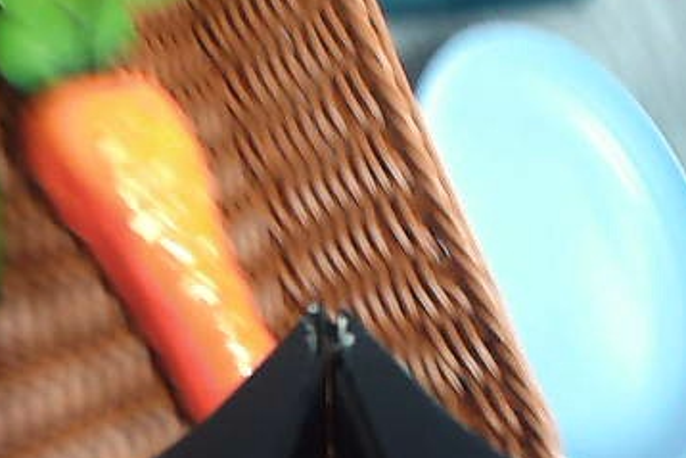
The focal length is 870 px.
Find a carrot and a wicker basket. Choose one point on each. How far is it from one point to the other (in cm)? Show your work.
Carrot: pixel (112, 144), depth: about 22.3 cm
Wicker basket: pixel (278, 58), depth: about 28.5 cm
Difference across the image: about 4.9 cm
Depth difference = 28.5 - 22.3 = 6.2 cm
Distance = sqrt(difference across the image^2 + depth difference^2) = sqrt(4.9^2 + 6.2^2) = 7.9 cm
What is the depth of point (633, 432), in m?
0.37
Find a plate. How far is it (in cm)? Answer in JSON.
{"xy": [575, 192], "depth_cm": 41.6}
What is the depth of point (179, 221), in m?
0.23
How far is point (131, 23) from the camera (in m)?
0.23
